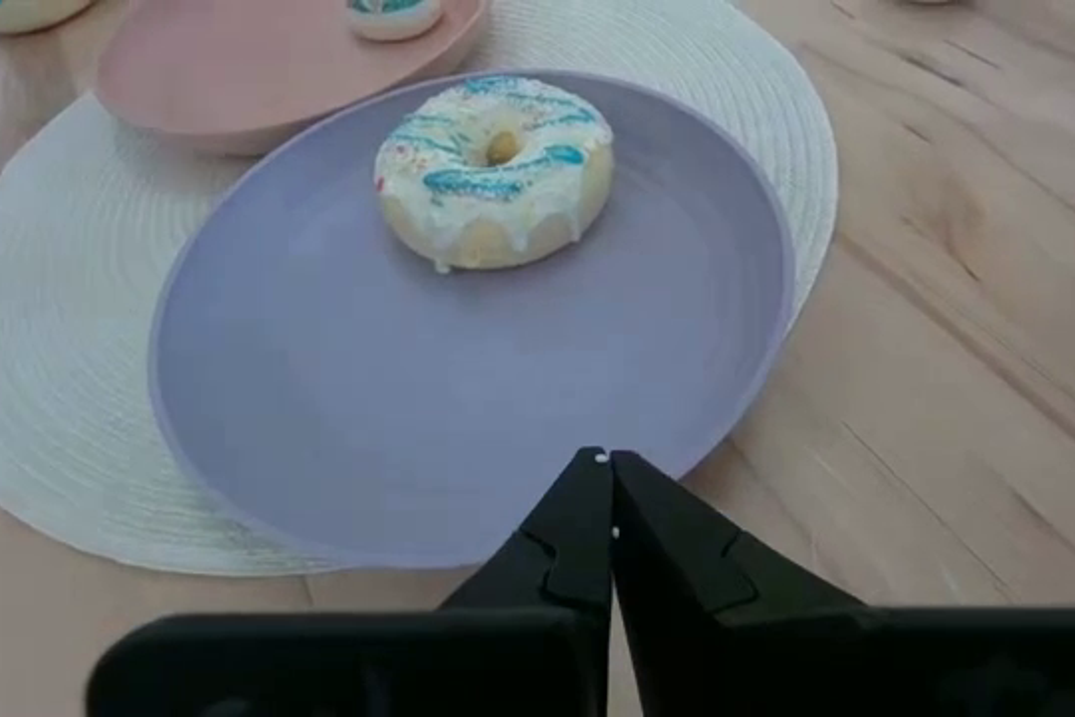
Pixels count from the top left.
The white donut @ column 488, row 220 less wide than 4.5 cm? No.
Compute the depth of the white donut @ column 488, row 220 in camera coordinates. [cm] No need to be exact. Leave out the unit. 20
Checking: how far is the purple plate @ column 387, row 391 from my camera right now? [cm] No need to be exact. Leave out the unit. 20
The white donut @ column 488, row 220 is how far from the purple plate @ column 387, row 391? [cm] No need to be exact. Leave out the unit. 6
